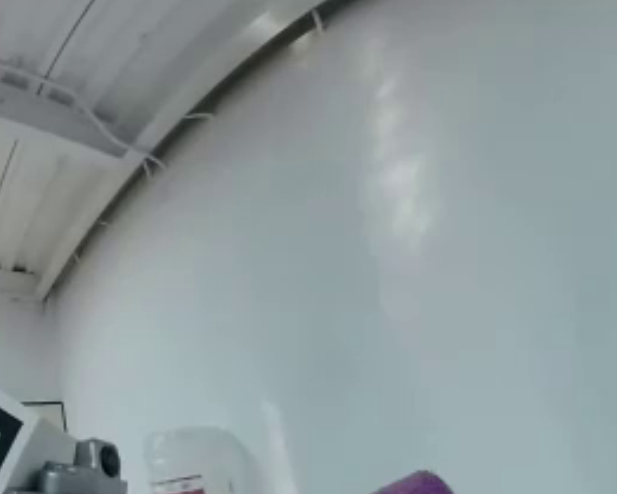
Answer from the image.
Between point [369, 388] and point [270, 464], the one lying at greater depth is point [270, 464].
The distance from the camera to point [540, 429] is 55.6 cm.
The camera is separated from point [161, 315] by 170.9 cm.
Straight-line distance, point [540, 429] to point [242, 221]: 122.2 cm.
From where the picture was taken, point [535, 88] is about 83.2 cm away.
